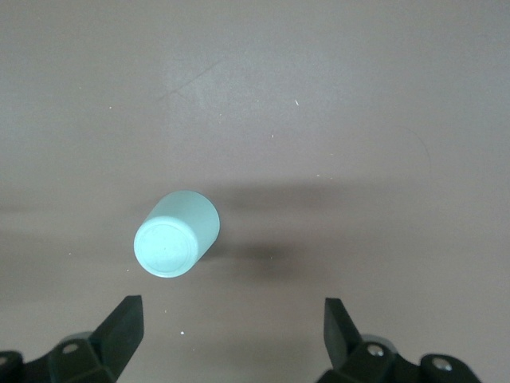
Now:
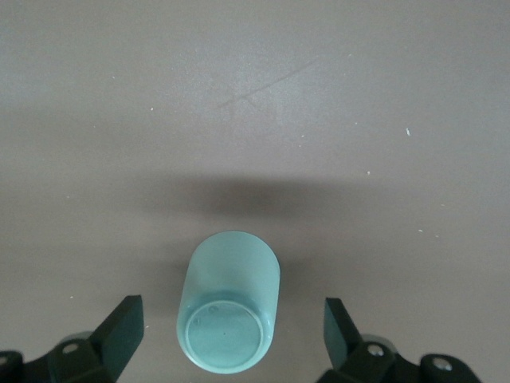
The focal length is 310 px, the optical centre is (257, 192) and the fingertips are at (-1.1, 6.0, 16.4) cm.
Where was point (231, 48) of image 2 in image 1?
[160, 57]
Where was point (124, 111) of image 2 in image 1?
[91, 111]
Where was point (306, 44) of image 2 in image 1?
[213, 47]
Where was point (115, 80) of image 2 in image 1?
[82, 90]
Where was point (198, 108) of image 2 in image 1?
[142, 103]
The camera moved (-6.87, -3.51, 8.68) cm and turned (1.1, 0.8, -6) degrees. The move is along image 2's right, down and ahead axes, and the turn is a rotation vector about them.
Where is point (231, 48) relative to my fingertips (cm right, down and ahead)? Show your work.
In image 1: (160, 57)
Lens distortion: small
Corrected for the turn = (160, 57) rotated by (-1.1, -0.8, 6) degrees = (170, 54)
Parallax in x = 170 − 231 = -61 px
Pixels from centre = 170 − 257 = -87 px
Depth = (focal length × move right − pixels from centre × move ahead) / parallax = (310 × (-6.87) − (-87) × 8.68) / (-61) = (-2129.7 − (-755.16)) / (-61) = -1374.54 / (-61) = 22.5 cm
Right of the camera = (x − centre x) × depth / focal length = (231 − 257) × 22.5 / 310 = -1.9 cm
Down from the camera = (y − centre y) × depth / focal length = (48 − 192) × 22.5 / 310 = -10.5 cm
From the fingertips = (right, down, depth) − fingertips = (-1.9, -10.5, 22.5) − (-1.1, 6.0, 16.4) = (-0.8, -16.5, 6.1) cm
Is that point where the fingertips would close? no
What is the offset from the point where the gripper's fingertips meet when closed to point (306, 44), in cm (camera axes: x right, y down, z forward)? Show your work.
In image 1: (213, 47)
Lens distortion: small
Corrected for the turn = (213, 47) rotated by (-1.1, -0.8, 6) degrees = (224, 50)
Parallax in x = 224 − 306 = -82 px
Pixels from centre = 224 − 257 = -33 px
Depth = (focal length × move right − pixels from centre × move ahead) / parallax = (310 × (-6.87) − (-33) × 8.68) / (-82) = (-2129.7 − (-286.44)) / (-82) = -1843.26 / (-82) = 22.5 cm
Right of the camera = (x − centre x) × depth / focal length = (306 − 257) × 22.5 / 310 = 3.6 cm
Down from the camera = (y − centre y) × depth / focal length = (44 − 192) × 22.5 / 310 = -10.7 cm
From the fingertips = (right, down, depth) − fingertips = (3.6, -10.7, 22.5) − (-1.1, 6.0, 16.4) = (4.7, -16.7, 6.1) cm
Is that point where the fingertips would close? no
